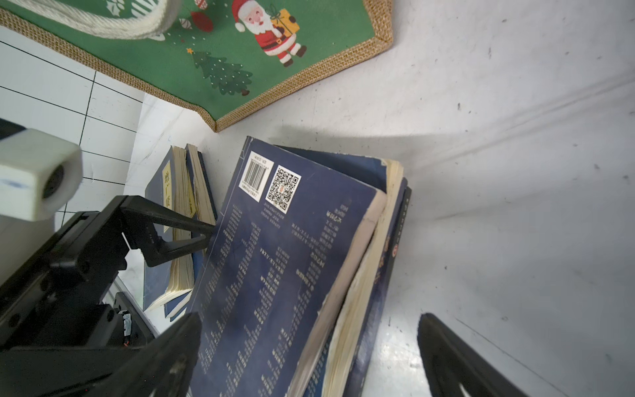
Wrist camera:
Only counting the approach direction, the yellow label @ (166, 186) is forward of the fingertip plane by 0.220 m.
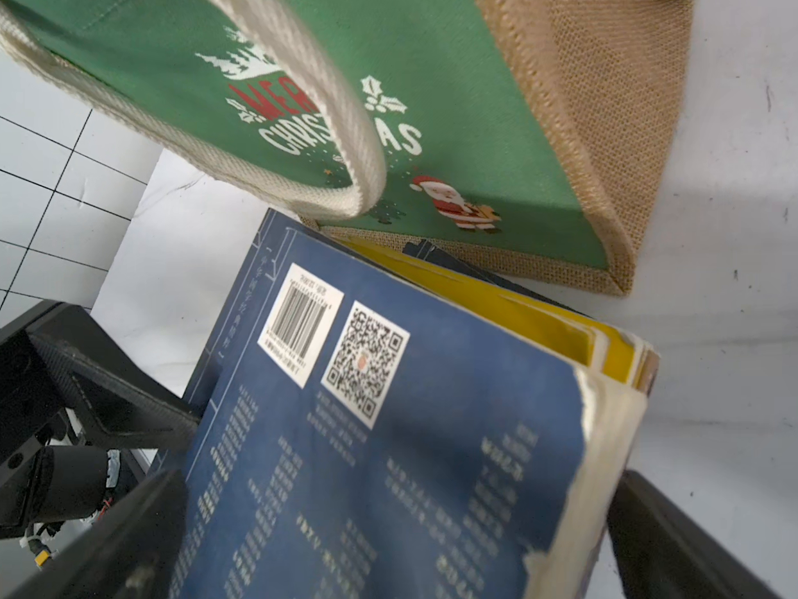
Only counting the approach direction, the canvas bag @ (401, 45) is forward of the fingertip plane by 0.077 m.
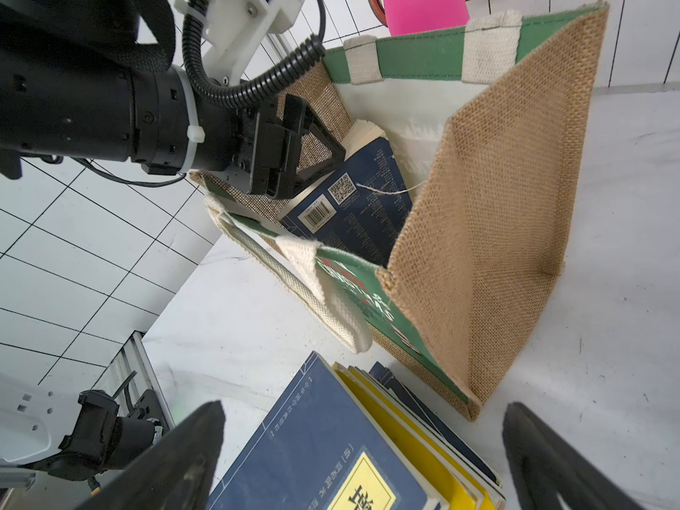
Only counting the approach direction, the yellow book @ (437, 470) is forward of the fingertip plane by 0.043 m.
